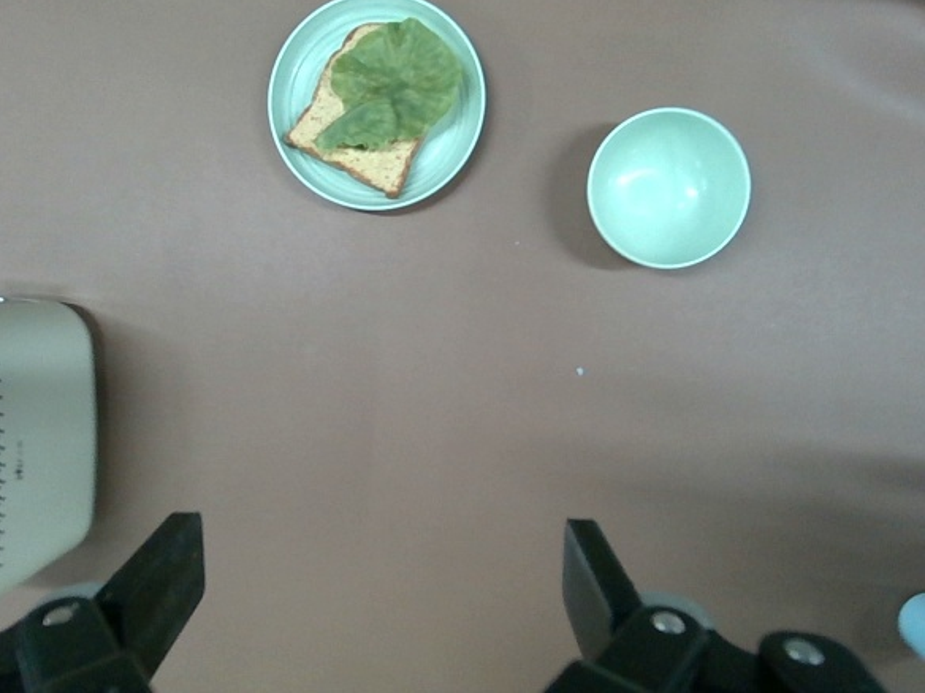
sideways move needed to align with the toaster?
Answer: Left: 32 cm.
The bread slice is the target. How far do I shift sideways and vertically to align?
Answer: Left: 3 cm / up: 16 cm.
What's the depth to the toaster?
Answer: 48 cm.
